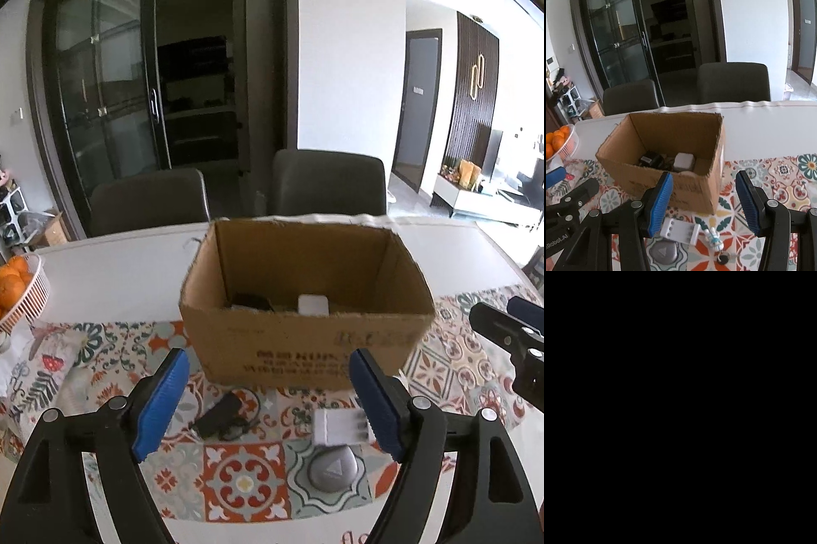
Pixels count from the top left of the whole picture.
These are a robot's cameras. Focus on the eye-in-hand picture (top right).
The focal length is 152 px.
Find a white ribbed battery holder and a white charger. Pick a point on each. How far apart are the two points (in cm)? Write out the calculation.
White ribbed battery holder: pixel (680, 230), depth ≈ 26.3 cm
White charger: pixel (685, 160), depth ≈ 36.8 cm
Difference in the image plane ≈ 13.3 cm
Depth difference = 36.8 - 26.3 = 10.5 cm
Straight-line distance = √(difference in the image plane² + depth difference²) = √(13.3² + 10.5²) = 16.9 cm
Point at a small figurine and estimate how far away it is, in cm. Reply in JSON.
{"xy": [715, 236], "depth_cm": 23.8}
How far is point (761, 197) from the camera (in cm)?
8.5
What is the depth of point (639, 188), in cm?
27.7
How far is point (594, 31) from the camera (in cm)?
105.3
